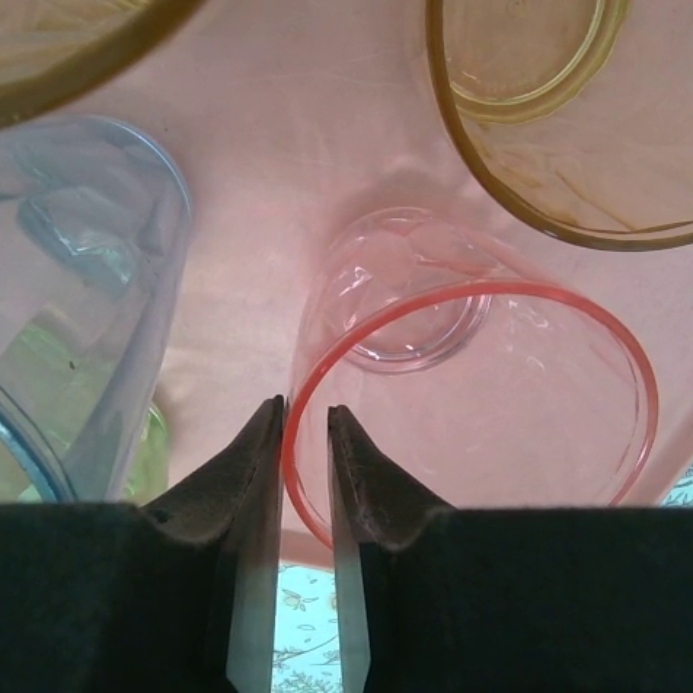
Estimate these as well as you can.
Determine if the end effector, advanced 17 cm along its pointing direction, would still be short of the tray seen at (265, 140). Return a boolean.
false

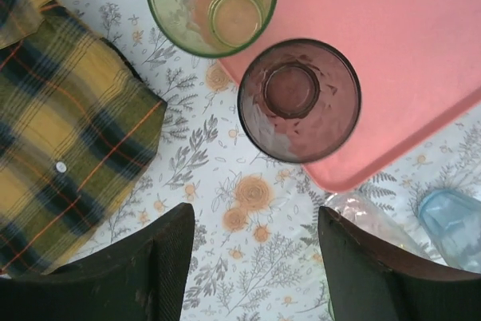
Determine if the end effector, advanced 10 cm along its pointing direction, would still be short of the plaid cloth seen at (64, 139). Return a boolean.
true

